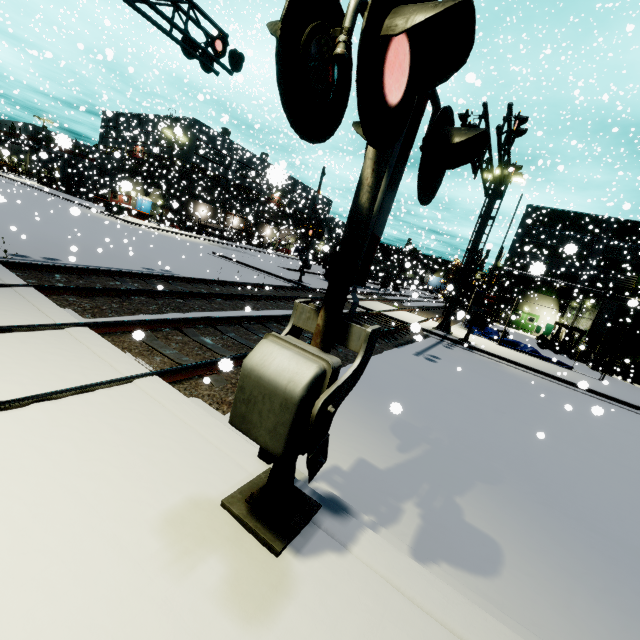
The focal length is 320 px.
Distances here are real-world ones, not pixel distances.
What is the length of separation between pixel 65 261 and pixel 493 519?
44.2ft

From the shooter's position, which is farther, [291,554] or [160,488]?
[160,488]

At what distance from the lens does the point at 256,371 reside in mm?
2240

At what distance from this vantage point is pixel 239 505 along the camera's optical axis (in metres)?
2.88

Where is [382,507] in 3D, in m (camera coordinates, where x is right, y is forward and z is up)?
(0.75, 3.82, -2.24)

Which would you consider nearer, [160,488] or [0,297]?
[160,488]

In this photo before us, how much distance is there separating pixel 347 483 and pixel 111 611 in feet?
8.77

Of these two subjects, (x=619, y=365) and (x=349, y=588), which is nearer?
(x=349, y=588)

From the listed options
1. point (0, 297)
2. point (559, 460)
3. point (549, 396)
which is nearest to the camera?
point (0, 297)

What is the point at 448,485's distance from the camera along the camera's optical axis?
464 centimetres

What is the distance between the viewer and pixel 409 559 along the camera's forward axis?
2877 millimetres

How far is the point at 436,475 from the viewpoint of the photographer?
4801 millimetres

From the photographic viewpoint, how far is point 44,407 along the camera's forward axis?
345cm

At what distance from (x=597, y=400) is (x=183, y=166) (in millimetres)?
51442

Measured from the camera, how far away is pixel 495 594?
3113 millimetres

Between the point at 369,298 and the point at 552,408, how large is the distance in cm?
1431

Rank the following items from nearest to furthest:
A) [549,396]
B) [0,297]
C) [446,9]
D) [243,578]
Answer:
1. [446,9]
2. [243,578]
3. [0,297]
4. [549,396]

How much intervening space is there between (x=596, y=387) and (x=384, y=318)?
33.8ft

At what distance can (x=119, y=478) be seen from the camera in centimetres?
287

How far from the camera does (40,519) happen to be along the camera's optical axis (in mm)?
2344

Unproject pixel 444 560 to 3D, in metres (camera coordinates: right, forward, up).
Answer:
(1.30, 3.35, -2.52)

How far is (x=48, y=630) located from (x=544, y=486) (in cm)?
649

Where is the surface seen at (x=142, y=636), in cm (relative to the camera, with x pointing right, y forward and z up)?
(-104, 188, -186)
